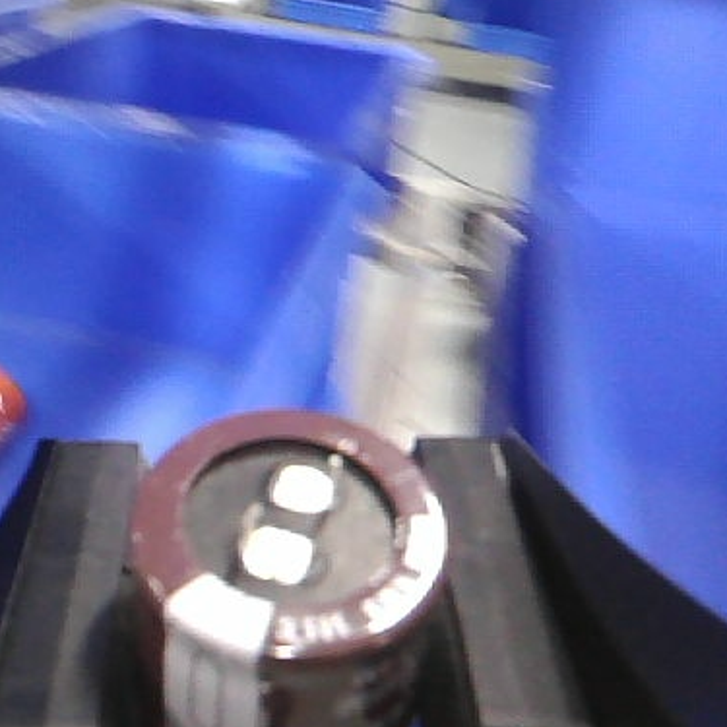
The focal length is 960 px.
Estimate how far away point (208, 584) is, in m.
0.086
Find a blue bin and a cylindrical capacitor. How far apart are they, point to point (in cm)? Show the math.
Blue bin: at (148, 274), depth ≈ 64.8 cm
Cylindrical capacitor: at (289, 536), depth ≈ 9.2 cm
Offset in the image plane ≈ 8.9 cm
Depth offset = 64.8 - 9.2 = 55.6 cm
Total distance = √(offset in the image plane² + depth offset²) = √(8.9² + 55.6²) = 56.3 cm
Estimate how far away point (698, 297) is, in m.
0.570
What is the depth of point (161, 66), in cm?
100.4
